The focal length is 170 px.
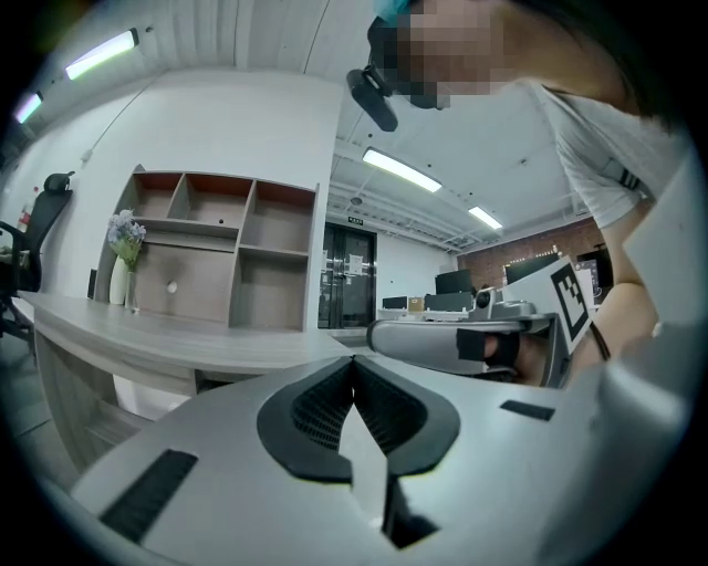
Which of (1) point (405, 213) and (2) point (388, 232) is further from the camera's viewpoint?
(2) point (388, 232)

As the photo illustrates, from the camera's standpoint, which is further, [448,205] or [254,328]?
[448,205]

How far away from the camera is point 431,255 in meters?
4.431

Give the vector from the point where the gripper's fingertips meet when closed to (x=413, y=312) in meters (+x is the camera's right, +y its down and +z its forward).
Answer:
(0.986, 0.464, 2.559)

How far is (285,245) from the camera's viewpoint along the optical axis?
0.654 meters

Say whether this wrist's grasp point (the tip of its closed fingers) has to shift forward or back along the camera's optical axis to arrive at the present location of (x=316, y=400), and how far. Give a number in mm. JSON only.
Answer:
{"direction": "back", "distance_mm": 38}

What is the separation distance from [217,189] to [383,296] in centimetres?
350.3

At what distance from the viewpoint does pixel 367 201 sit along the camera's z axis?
2863mm

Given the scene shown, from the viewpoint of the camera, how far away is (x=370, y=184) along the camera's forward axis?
2.542 m

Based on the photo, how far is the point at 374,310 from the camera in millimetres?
3699

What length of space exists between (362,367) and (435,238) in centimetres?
484.0

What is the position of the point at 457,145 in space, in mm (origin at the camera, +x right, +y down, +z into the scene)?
(1352, -1777, 1601)

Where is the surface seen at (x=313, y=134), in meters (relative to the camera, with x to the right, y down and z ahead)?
(-0.245, -0.908, 0.815)

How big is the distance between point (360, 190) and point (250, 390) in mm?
2928

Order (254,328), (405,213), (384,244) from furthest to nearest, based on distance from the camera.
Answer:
(384,244) > (405,213) > (254,328)

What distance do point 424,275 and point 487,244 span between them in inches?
81.80

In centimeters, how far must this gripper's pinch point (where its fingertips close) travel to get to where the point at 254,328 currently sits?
50.9

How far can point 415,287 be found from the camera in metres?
4.071

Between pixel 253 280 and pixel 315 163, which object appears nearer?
pixel 253 280

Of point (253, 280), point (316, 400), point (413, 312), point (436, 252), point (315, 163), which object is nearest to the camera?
point (316, 400)

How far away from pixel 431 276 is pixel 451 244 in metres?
1.187

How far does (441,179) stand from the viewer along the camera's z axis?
7.503 ft

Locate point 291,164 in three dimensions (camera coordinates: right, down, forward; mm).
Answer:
(-322, -611, 734)

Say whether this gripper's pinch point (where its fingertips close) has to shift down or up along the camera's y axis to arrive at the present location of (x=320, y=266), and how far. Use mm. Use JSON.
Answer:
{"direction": "up", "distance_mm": 118}

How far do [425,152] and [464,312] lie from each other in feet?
7.137

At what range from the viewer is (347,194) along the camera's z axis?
2671mm

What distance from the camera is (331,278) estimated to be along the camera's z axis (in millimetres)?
3474
